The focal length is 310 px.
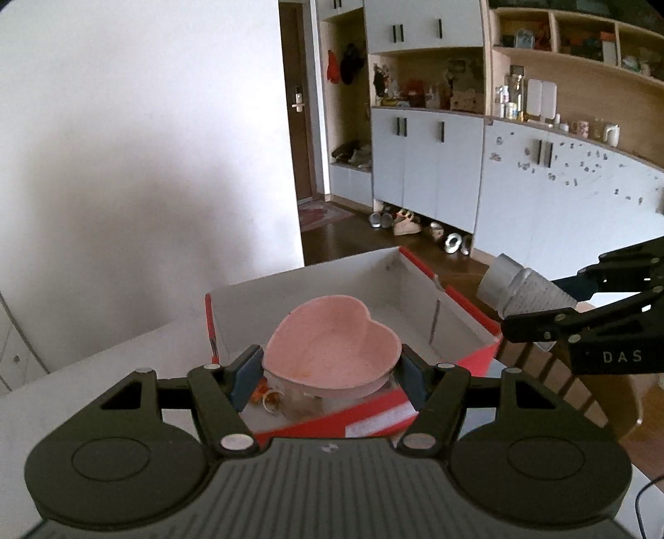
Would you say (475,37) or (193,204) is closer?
(193,204)

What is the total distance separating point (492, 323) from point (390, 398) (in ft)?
0.437

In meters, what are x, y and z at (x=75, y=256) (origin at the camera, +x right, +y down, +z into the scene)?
(-0.846, -0.063, 0.783)

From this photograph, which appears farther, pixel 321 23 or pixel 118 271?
pixel 321 23

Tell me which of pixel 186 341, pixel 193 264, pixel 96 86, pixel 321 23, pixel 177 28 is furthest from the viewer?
pixel 321 23

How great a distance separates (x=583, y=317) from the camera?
0.377ft

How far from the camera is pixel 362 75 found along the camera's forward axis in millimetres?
2323

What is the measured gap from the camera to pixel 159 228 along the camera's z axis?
3.127 feet

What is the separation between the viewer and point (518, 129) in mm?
1318

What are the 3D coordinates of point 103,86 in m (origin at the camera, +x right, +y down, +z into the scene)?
(-0.689, -0.576, 0.625)

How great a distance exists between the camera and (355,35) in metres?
2.150

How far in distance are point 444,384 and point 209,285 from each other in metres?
1.192

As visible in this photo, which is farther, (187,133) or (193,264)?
(193,264)

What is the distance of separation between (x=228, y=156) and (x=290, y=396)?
939mm

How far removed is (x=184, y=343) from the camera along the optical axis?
430 millimetres

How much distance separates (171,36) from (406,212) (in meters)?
2.020

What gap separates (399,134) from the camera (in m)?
2.012

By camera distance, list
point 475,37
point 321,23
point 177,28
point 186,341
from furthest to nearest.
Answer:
1. point 321,23
2. point 475,37
3. point 177,28
4. point 186,341

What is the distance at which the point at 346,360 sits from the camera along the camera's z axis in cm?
14.3

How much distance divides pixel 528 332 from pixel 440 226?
7.002 ft

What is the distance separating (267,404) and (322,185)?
9.150 feet

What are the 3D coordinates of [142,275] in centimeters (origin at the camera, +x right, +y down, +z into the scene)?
(-66.6, 0.1, 97.5)

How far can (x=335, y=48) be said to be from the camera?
7.386ft
